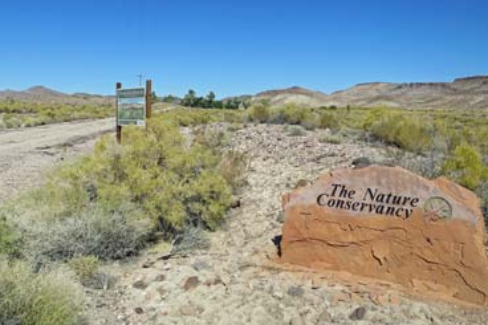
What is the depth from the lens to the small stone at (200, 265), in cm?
569.5
